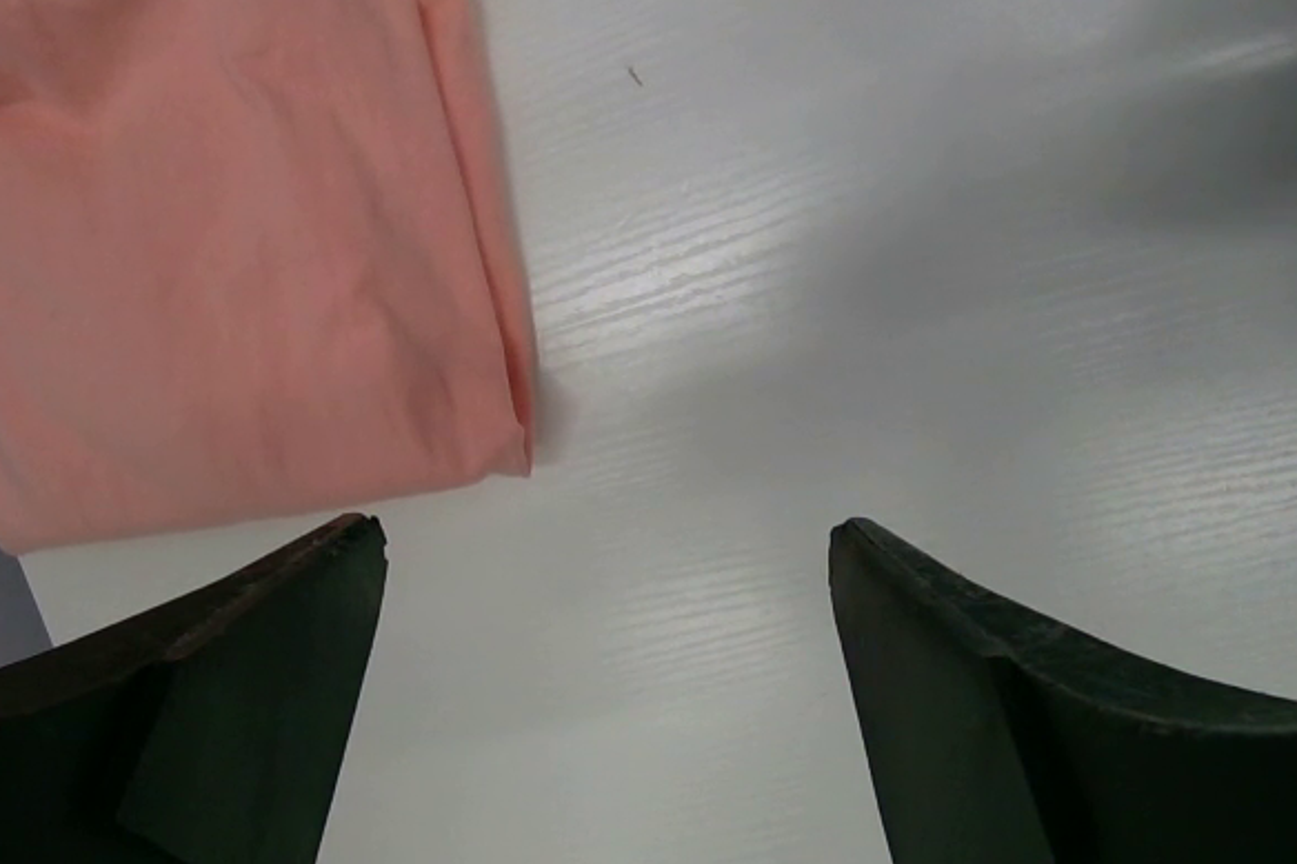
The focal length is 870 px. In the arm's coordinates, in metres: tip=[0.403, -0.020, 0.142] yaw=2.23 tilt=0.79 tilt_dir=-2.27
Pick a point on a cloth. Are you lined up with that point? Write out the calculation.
Cloth: pixel (220, 285)
Going straight down, the gripper lands at: (698, 434)
Error right in the picture ≈ -0.136 m
Error up in the picture ≈ 0.047 m
Picture right, in the arm's axes = (cos(yaw), sin(yaw)) = (cos(2.23), sin(2.23)) = (-0.612, 0.790)
Picture up, in the arm's axes = (-sin(yaw), cos(yaw)) = (-0.790, -0.612)
Move = error right × picture right + error up × picture up = -0.136 × (-0.612, 0.790) + 0.047 × (-0.790, -0.612) = (0.046, -0.136) m
Target = tip + move = (0.403, -0.020) + (0.046, -0.136) = (0.449, -0.156) m
Distance to move = √(0.046² + (-0.136)²) = 0.144 m
Lined up (within 0.02 m)? 0.144 ≥ 0.02, so no
